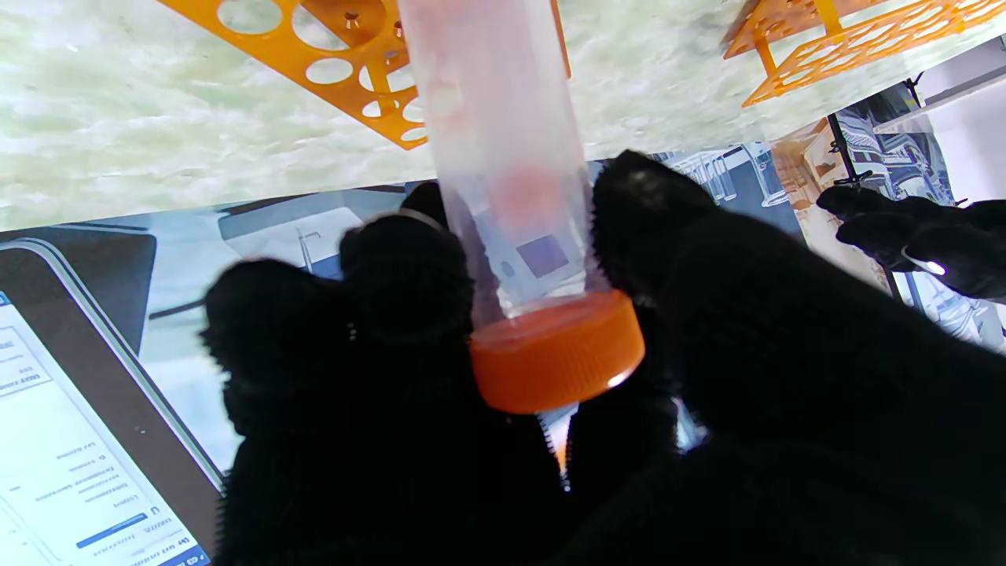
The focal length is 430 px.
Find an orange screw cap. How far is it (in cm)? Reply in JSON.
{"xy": [556, 362], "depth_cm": 8.3}
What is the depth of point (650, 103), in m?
0.452
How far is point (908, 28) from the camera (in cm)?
31.4
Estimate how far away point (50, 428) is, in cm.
37.2
